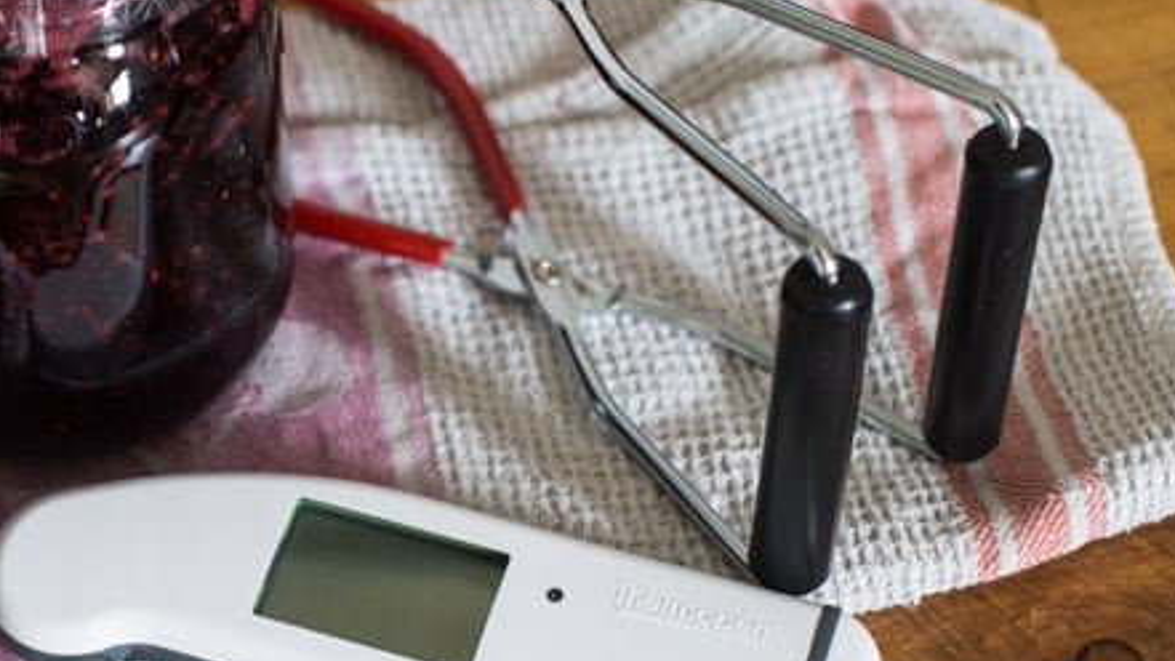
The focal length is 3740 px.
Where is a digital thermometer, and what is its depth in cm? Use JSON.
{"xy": [456, 635], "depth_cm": 64.4}
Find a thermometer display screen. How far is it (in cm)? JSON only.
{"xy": [382, 585], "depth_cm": 65.2}
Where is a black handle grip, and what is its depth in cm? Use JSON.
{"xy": [987, 291], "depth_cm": 64.3}
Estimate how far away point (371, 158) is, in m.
0.745
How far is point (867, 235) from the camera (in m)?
0.726
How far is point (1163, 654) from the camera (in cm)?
65.7
